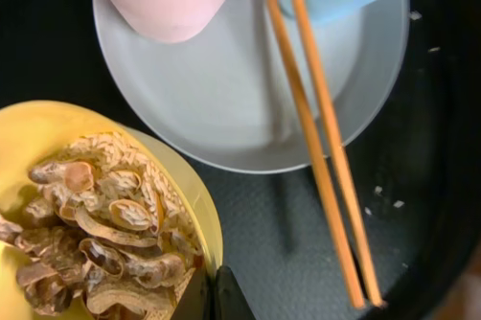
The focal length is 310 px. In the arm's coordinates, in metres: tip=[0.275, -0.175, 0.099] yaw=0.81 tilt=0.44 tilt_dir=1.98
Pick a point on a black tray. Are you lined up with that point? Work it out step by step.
Black tray: pixel (6, 52)
Where the gripper would land: (184, 216)
Offset right in the image ≈ -0.102 m
Offset up in the image ≈ 0.097 m
Image right, in the arm's axes = (cos(yaw), sin(yaw)) = (cos(0.81), sin(0.81)) = (0.689, 0.724)
Image up, in the arm's axes = (-sin(yaw), cos(yaw)) = (-0.724, 0.689)
Move = offset right × image right + offset up × image up = -0.102 × (0.689, 0.724) + 0.097 × (-0.724, 0.689) = (-0.141, -0.007) m
Target = tip + move = (0.275, -0.175) + (-0.141, -0.007) = (0.134, -0.182) m
Length of the move = √((-0.141)² + (-0.007)²) = 0.141 m
Lined up (within 0.02 m)? 0.141 ≥ 0.02, so no
